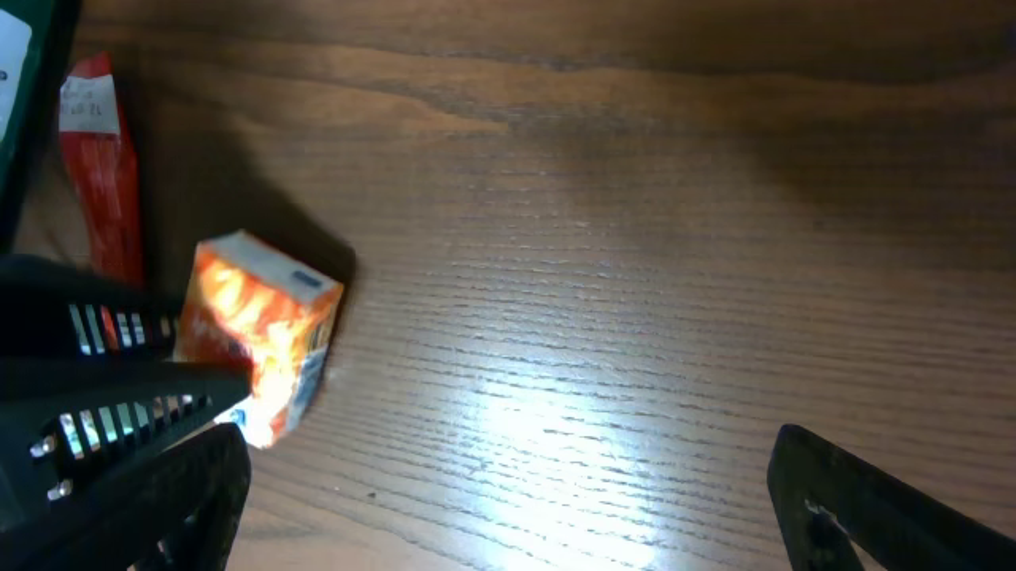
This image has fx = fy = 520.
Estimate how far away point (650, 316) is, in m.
0.176
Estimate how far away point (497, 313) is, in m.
0.193
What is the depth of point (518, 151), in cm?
18.2
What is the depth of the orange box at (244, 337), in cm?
19.9
